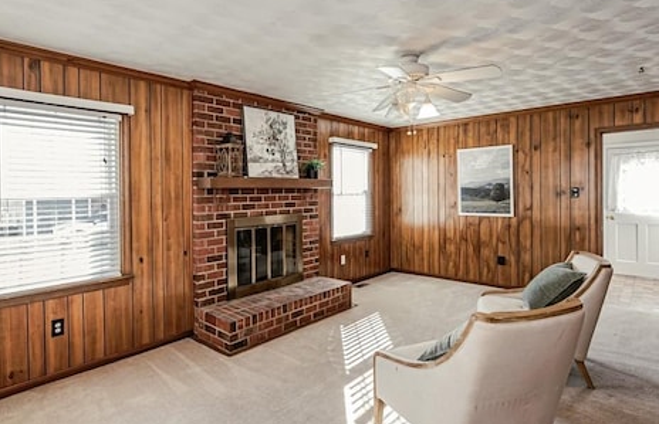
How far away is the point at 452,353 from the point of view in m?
1.72

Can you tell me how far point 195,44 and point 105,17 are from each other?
60cm

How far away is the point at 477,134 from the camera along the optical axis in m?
5.71

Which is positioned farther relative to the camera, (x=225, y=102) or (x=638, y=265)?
(x=638, y=265)

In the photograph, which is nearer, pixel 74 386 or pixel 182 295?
pixel 74 386

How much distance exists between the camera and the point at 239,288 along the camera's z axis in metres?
3.98

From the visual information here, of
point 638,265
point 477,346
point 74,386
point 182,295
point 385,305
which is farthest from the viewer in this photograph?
point 638,265

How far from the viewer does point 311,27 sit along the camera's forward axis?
8.07ft

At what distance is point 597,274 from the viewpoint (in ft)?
8.88

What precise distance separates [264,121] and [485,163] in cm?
311

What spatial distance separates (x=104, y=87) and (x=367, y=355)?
2941 mm

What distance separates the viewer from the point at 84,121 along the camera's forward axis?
290 cm

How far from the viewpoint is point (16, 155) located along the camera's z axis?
2554mm

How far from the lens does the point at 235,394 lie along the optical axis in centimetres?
266

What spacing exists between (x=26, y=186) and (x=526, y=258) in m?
5.40

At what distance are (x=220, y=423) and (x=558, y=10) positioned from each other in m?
3.01

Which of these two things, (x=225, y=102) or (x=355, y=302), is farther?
(x=355, y=302)

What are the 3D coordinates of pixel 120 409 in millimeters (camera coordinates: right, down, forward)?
(-1296, 1214, 2447)

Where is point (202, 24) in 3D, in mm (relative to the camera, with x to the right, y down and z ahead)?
(-764, -1117, 2359)

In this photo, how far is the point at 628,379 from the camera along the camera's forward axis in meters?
3.01

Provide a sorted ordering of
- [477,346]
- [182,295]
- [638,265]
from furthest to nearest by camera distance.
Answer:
1. [638,265]
2. [182,295]
3. [477,346]

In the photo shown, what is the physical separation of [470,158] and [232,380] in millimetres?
4350

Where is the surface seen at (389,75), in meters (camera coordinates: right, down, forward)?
(0.39, -0.92, 2.79)
